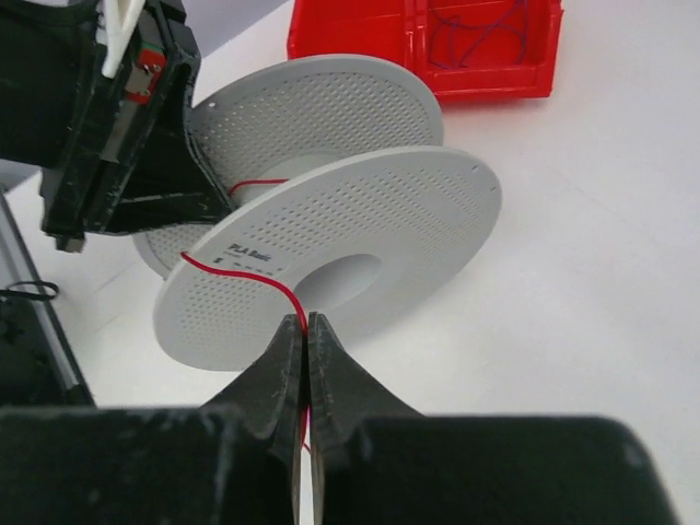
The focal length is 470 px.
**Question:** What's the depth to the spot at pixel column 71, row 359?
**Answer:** I'd say 16.5 inches.

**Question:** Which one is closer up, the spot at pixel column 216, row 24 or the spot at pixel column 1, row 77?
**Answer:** The spot at pixel column 1, row 77 is nearer the lens.

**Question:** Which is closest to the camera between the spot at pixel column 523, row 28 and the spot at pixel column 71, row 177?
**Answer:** The spot at pixel column 71, row 177 is closest.

